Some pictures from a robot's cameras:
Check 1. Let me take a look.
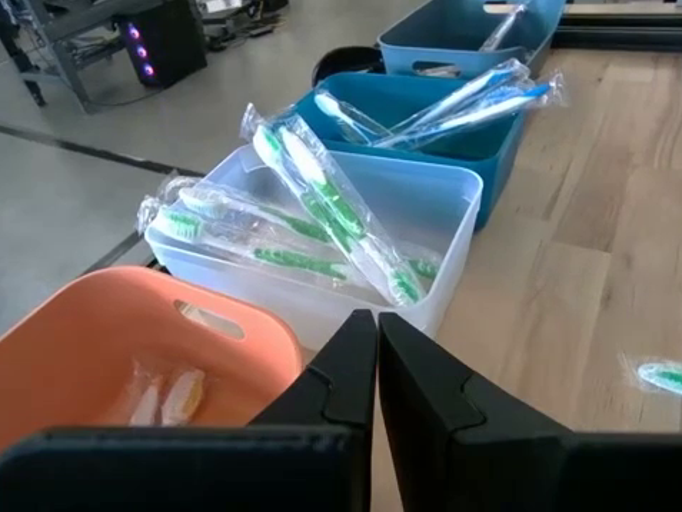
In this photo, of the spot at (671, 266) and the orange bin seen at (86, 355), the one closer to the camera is the orange bin seen at (86, 355).
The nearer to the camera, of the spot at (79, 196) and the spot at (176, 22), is the spot at (79, 196).
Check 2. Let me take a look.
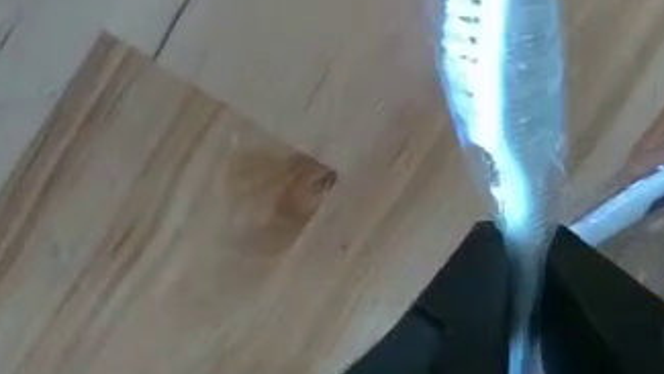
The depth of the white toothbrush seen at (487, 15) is eighty-eight millimetres.
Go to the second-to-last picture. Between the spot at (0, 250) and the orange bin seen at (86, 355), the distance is two thousand three hundred forty millimetres.
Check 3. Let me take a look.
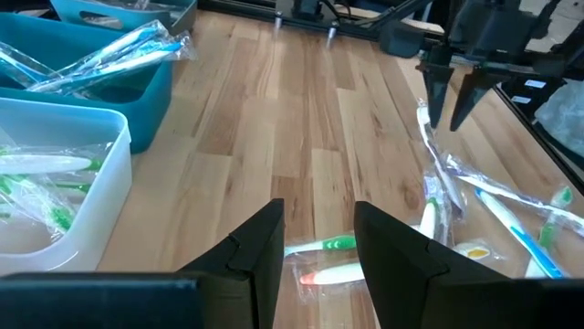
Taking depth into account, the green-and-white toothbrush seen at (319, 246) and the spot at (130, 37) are two hundred eighty-eight millimetres apart.
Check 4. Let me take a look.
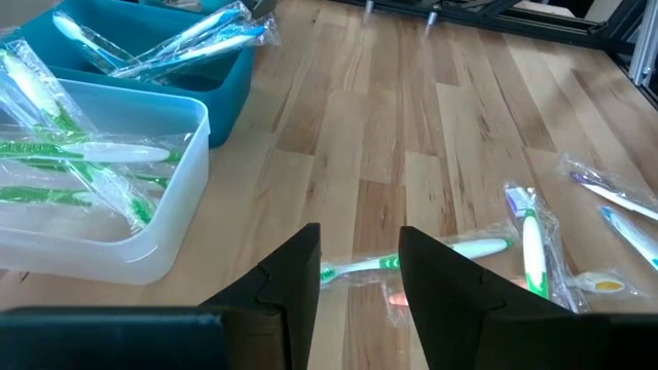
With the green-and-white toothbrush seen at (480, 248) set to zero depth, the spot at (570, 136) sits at one hundred thirty-six millimetres.
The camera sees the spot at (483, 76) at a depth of four hundred seventy-eight millimetres.
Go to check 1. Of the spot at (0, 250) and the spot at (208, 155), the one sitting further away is the spot at (208, 155).
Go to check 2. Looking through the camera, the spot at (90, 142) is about one hundred twelve millimetres away.
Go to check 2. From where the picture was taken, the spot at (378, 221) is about one hundred twenty millimetres away.
